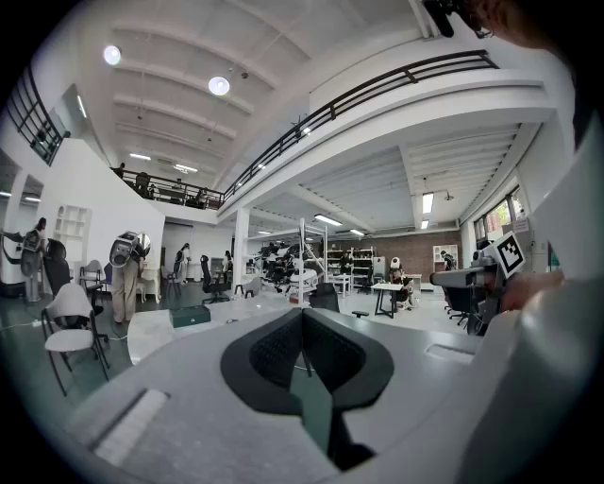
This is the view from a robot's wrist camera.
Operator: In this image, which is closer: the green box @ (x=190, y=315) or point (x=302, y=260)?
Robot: the green box @ (x=190, y=315)
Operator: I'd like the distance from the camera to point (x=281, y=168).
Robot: roughly 235.1 centimeters
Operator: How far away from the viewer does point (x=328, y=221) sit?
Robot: roughly 409.6 centimeters
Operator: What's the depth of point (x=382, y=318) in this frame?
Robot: roughly 295.2 centimeters
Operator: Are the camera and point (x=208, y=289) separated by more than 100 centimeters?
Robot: yep
